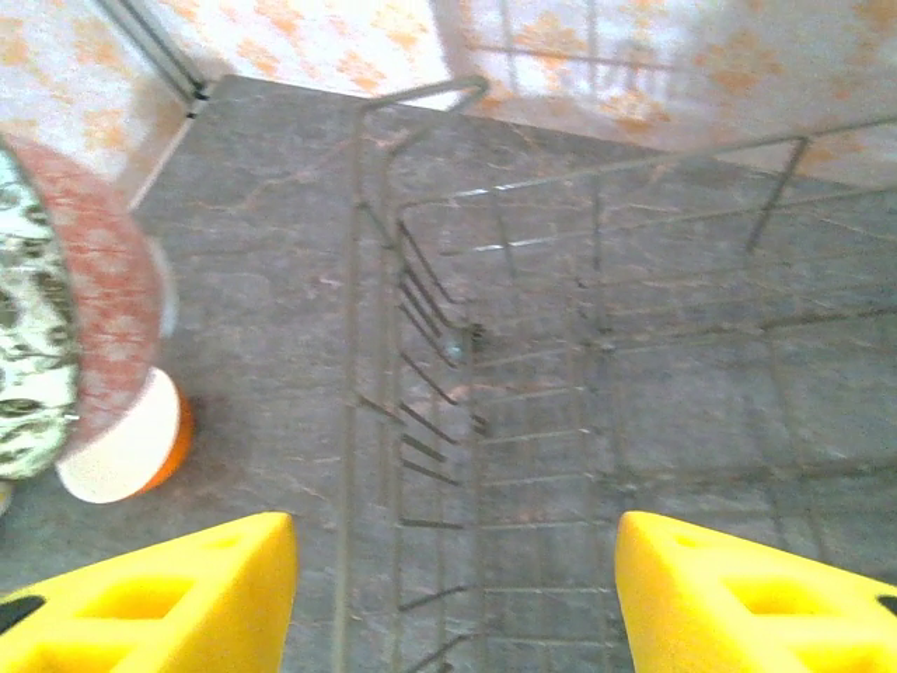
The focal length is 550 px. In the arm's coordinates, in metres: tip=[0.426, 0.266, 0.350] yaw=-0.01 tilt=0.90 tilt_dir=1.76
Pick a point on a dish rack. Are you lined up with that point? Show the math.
Dish rack: pixel (575, 354)
Where the gripper would land if lowered vertically: (569, 565)
Gap right in the picture: about 0.019 m
Gap up in the picture: about 0.157 m
Picture right, in the arm's axes = (cos(yaw), sin(yaw)) = (cos(-0.01), sin(-0.01)) = (1.000, -0.010)
Picture up, in the arm's axes = (-sin(yaw), cos(yaw)) = (0.010, 1.000)
Move = gap right * picture right + gap up * picture up = 0.019 * (1.000, -0.010) + 0.157 * (0.010, 1.000) = (0.021, 0.157) m
Goal = tip + move = (0.426, 0.266) + (0.021, 0.157) = (0.447, 0.423) m
Length of the move = sqrt(0.021^2 + 0.157^2) = 0.158 m
Lined up (within 0.02 m)? 0.158 >= 0.02, so no
